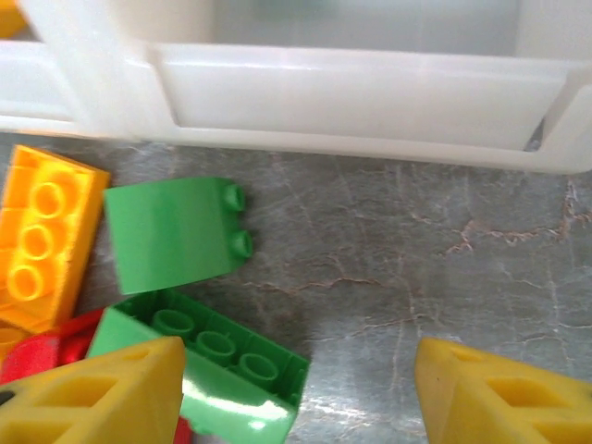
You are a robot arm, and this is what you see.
To drag the orange bar toward the centre of the photo, which way should it be pulled, left or right?
Answer: right
When the gripper slides sideways to push the orange bar, which side of the gripper trails, right or left, from the camera's view?
Answer: right
Sorting by position in the frame with the highest in the image listed first, which of the green brick located at 214,364 or the orange bar comes first?
Answer: the orange bar
